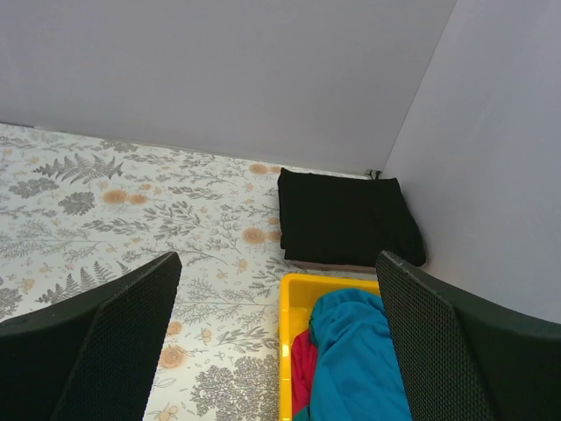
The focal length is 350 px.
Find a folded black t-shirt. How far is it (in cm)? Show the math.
Location: (342, 219)
Edges: (280, 215), (417, 227)
Apparent span = √((417 − 280)² + (227 − 215)²) = 138 px
Real span ≈ 23.7 cm
Depth = focal length × real span ÷ apparent span = 350 × 23.7 ÷ 138 = 60.1 cm
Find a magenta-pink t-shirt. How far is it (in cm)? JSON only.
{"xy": [301, 368], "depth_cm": 42.0}
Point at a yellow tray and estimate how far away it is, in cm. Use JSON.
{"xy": [286, 351], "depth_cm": 39.3}
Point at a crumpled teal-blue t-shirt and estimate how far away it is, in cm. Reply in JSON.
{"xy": [359, 360], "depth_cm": 41.2}
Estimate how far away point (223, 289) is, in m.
0.51
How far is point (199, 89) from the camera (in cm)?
70.3
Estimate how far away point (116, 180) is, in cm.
65.2
